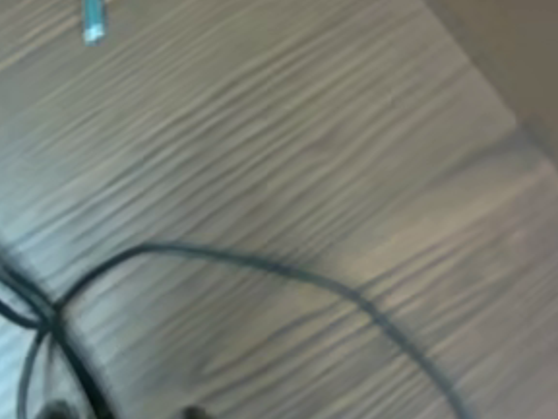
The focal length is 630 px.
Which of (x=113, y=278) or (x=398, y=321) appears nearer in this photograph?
(x=113, y=278)

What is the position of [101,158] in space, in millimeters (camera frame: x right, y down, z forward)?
(-102, -30, 352)

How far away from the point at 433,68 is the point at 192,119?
157mm

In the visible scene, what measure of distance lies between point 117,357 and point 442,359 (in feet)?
0.620

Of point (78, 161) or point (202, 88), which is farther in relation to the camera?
point (202, 88)

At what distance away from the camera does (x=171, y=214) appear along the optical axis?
35.9 centimetres

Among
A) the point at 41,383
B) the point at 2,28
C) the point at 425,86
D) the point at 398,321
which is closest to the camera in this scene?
the point at 41,383

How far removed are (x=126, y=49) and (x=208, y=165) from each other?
0.085 m

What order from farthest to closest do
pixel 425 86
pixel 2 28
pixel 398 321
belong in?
pixel 425 86 → pixel 398 321 → pixel 2 28

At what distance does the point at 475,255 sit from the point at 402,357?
7.8cm

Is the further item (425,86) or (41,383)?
(425,86)

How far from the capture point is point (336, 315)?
1.243ft

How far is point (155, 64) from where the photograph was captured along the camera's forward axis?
0.370 m

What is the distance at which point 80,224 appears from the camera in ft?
1.124

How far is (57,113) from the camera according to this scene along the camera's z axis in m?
0.348

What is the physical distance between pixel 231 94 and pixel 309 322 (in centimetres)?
14.2

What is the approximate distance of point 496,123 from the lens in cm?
42.9

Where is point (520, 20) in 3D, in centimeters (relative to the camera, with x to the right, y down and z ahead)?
(13.3, -10.7, 39.3)

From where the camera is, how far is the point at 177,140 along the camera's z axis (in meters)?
0.367

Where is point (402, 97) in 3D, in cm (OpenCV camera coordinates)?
(7.3, -6.9, 41.3)

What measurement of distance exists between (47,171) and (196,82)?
10.4 centimetres

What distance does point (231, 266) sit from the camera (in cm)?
36.5

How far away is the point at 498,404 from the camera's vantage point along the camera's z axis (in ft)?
1.311
